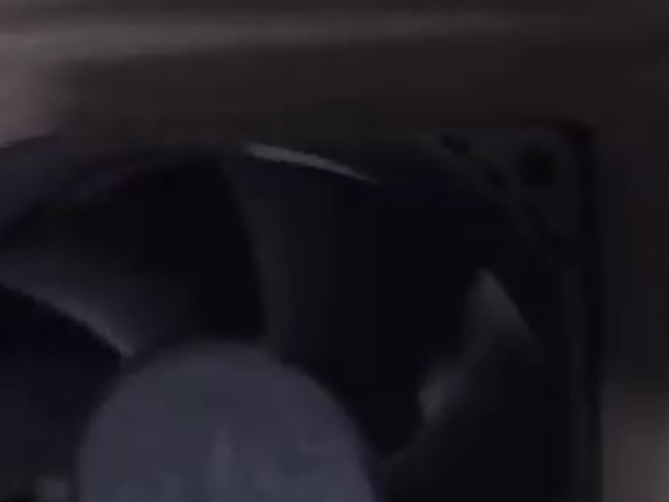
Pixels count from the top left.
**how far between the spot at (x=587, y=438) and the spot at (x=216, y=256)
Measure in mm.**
57

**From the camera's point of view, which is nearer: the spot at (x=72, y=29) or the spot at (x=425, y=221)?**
spot at (x=425, y=221)

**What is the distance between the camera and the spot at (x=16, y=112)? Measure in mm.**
196

